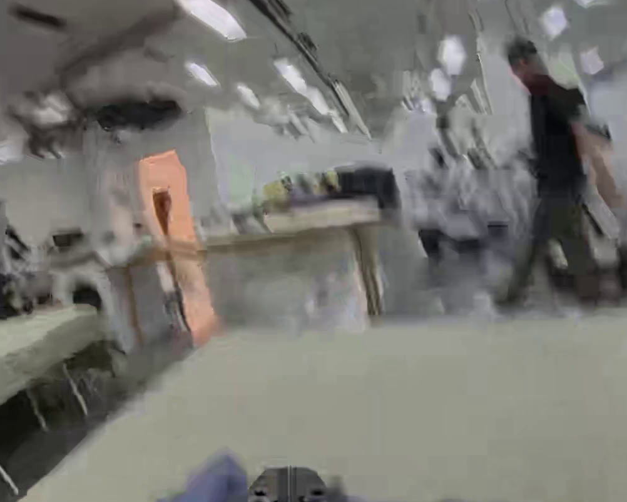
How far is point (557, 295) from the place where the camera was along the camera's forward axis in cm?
219.6

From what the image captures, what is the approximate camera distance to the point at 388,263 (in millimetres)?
3963

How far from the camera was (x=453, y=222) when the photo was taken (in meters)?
3.637

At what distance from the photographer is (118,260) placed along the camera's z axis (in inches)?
82.25

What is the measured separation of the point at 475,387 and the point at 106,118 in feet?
23.413

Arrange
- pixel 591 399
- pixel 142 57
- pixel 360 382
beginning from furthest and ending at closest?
pixel 142 57 > pixel 360 382 > pixel 591 399

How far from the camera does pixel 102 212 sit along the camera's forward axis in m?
6.762

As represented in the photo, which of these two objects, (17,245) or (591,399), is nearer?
(591,399)

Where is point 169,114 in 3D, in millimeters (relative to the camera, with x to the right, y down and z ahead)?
(-2840, -2885, 6642)

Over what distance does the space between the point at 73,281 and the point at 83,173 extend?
5.922 m

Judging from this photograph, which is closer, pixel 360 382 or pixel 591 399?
pixel 591 399

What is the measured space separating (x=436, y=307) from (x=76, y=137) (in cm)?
783.5

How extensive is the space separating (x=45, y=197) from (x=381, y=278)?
6.623m

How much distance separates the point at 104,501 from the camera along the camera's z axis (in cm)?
43.6

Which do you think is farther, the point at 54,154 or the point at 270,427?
the point at 54,154

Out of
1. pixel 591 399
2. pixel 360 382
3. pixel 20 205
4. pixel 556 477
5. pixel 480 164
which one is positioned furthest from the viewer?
pixel 20 205

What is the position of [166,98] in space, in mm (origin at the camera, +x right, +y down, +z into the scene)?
(-2810, -3126, 6334)

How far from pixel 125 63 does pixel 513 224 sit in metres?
8.189

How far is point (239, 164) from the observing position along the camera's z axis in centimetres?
765.1

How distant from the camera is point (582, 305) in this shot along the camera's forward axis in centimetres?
195.7

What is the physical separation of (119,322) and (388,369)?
2.082 metres

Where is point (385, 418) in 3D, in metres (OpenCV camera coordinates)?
(0.139, 0.308, 0.606)

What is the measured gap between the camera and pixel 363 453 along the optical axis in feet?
1.704
